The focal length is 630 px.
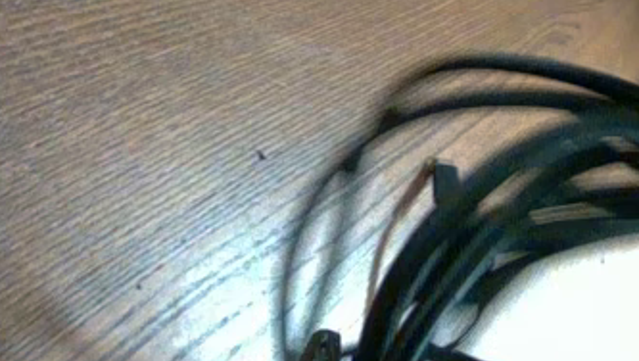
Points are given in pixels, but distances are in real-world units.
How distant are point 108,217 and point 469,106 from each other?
0.22 meters

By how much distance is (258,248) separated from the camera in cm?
20.7

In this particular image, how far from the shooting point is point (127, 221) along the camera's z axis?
173 mm

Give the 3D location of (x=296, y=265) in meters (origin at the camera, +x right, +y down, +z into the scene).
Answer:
(-0.007, 0.029, 0.219)

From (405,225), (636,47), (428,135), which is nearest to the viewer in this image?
(405,225)

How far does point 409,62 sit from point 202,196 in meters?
0.14

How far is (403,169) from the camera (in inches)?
10.79

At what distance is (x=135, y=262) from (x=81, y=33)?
0.205ft

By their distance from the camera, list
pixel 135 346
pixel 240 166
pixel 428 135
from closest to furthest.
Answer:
pixel 135 346 < pixel 240 166 < pixel 428 135

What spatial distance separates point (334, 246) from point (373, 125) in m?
0.06

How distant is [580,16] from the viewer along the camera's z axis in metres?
0.50

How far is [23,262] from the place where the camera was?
0.500 ft

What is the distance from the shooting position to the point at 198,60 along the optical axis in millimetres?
197

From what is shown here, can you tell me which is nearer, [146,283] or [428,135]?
[146,283]

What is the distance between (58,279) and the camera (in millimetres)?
158

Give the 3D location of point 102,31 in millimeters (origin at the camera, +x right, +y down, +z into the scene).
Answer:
(-59, -41, 173)

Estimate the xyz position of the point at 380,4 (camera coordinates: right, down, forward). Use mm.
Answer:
(28, -79, 277)

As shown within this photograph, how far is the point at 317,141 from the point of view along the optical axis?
23.4 cm

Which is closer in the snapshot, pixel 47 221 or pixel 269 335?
pixel 47 221

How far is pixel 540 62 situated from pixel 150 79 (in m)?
0.31

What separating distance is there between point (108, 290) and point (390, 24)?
174 millimetres

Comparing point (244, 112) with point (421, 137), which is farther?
point (421, 137)

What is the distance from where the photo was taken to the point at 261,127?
8.43 inches
